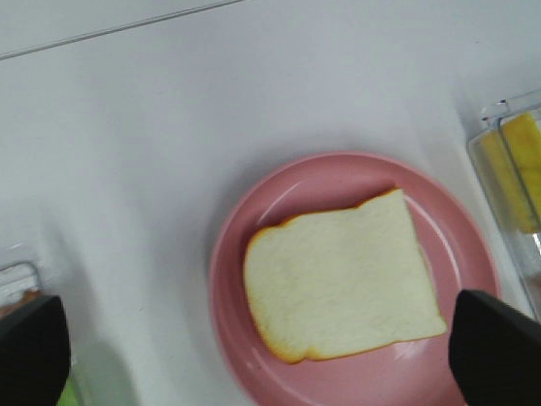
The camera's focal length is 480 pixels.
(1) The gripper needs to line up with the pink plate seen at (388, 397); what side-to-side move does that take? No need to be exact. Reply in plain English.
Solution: Centering the tool tip on the pink plate calls for a sideways translation of 95 millimetres right.
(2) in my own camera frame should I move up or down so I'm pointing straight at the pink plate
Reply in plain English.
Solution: In the wrist camera frame, the gripper points at the pink plate by going down.
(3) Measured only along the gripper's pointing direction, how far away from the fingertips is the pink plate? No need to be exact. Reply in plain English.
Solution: Along the tool axis, the pink plate sits beyond the tool tip by 172 millimetres.
